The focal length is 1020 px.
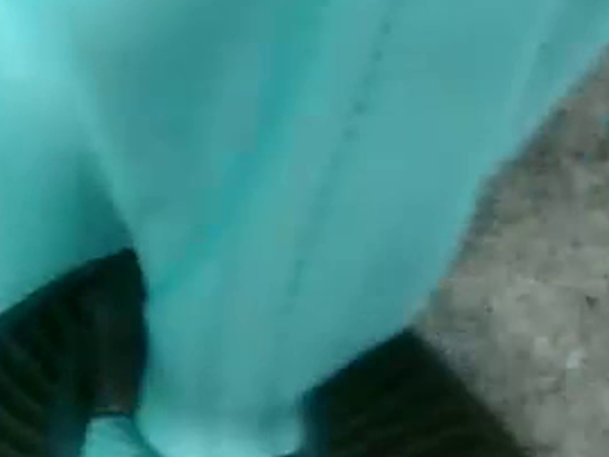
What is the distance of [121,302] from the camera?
121 mm

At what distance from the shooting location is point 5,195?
12.9 centimetres

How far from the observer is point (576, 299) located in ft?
0.413

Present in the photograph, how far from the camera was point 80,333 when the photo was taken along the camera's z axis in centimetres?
11.5

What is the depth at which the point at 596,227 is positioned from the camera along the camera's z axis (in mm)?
122

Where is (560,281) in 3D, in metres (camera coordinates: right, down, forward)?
(0.030, 0.006, 0.125)

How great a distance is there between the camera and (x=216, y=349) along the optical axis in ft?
0.394

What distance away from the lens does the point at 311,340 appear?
119 millimetres

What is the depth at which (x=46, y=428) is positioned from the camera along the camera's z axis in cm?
10.1

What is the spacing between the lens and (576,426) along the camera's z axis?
0.133m
